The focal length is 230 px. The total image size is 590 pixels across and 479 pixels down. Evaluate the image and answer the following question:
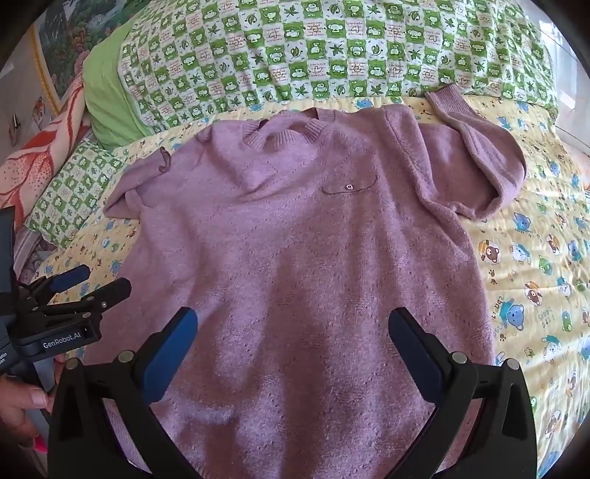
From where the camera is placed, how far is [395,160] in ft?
0.86

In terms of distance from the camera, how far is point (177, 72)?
0.36 metres

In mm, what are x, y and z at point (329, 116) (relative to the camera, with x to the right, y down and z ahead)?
(61, -210, 332)

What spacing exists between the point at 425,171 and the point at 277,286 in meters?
0.22

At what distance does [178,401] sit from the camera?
15.4cm

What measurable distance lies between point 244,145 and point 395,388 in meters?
0.38

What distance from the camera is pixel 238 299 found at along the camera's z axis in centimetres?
21.6

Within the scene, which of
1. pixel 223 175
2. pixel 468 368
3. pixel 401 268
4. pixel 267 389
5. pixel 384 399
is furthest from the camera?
pixel 223 175

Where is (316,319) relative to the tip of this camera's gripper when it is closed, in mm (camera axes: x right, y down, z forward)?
(19, 27, 55)

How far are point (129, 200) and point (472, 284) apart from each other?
540 mm

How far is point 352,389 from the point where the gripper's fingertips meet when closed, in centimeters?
8.1

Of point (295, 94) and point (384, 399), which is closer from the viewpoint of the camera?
point (384, 399)

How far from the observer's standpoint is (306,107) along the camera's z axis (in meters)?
0.39

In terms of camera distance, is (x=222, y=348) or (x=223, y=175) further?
(x=223, y=175)

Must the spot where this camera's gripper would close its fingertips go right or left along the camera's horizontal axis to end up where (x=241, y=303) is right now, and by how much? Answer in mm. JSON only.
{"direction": "left", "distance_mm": 51}

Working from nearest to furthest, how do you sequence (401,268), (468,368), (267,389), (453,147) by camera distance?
(468,368) → (267,389) → (401,268) → (453,147)

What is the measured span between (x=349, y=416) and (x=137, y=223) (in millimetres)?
434

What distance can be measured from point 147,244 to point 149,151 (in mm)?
341

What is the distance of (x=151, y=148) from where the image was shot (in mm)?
476

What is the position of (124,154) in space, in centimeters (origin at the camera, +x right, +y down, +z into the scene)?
(-50.8, -27.0, 50.8)

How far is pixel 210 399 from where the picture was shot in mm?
152

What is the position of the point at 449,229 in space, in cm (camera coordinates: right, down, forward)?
(16.3, -1.5, 19.6)

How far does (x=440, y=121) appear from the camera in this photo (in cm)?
29.3

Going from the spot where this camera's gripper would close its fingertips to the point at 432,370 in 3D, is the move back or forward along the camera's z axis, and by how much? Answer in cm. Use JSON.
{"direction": "back", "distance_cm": 6.7}

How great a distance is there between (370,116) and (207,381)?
40.1 centimetres

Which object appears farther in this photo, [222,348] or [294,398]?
[222,348]

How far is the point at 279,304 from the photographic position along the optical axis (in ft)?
0.68
